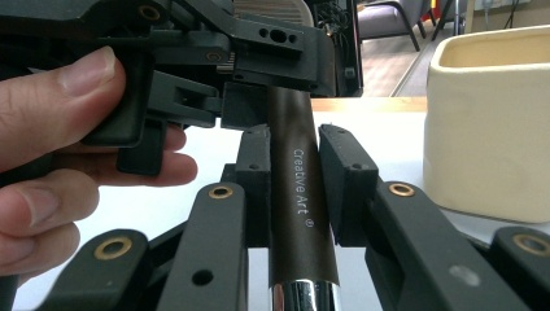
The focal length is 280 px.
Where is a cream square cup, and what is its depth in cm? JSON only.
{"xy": [488, 117], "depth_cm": 15.9}
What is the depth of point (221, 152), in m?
0.40
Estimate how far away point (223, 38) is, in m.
0.08
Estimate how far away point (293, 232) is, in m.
0.08
